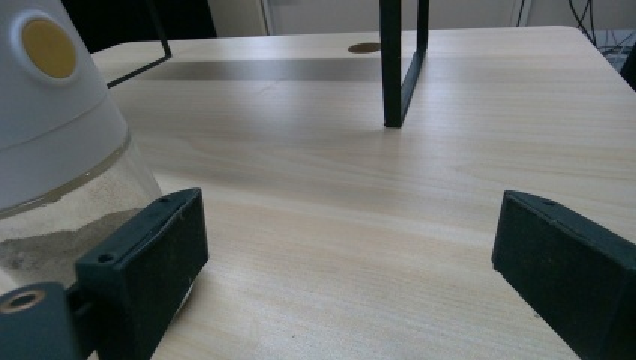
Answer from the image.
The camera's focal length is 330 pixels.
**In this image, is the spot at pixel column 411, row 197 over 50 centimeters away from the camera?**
no

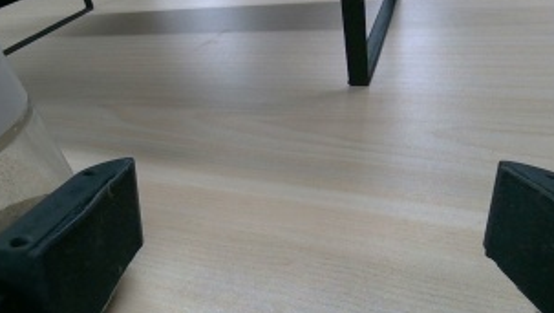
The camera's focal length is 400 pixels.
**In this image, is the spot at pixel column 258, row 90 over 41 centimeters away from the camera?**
no

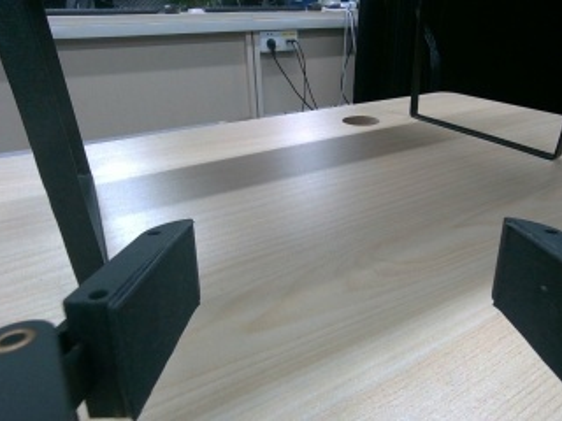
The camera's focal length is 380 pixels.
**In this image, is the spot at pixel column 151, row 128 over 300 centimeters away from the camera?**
no

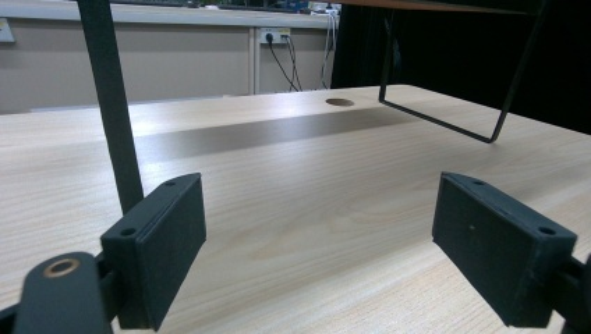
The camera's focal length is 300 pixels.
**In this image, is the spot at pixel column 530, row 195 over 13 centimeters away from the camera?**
yes

